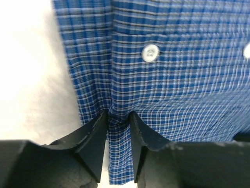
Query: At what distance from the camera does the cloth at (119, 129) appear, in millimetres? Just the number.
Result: 154
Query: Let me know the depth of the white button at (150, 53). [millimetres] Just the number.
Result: 126
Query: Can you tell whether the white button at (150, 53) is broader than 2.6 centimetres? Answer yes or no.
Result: No
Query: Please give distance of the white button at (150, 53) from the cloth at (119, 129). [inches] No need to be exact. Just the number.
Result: 3
